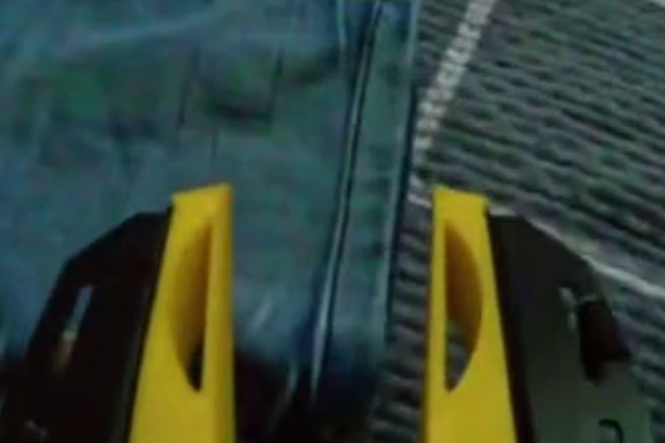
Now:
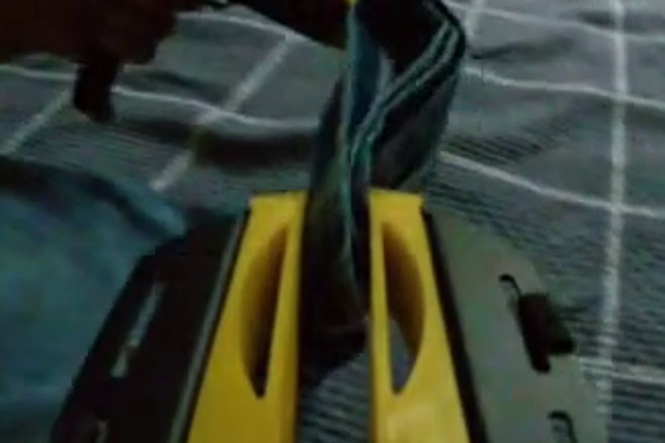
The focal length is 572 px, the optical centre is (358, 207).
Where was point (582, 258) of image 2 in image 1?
[425, 8]
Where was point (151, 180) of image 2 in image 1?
out of view
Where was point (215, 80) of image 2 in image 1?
out of view
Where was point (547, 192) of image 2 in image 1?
out of view
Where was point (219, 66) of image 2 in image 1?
out of view
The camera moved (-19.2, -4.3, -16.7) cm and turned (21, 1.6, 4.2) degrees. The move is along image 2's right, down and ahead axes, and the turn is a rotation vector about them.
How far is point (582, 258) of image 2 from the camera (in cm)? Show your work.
Match in image 1: (425, 8)
Lens distortion: too large to triangulate
Estimated depth ≈ 53.4 cm
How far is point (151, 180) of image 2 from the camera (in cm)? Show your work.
Match in image 1: out of view, so can't triangulate
Estimated depth ≈ 62.6 cm
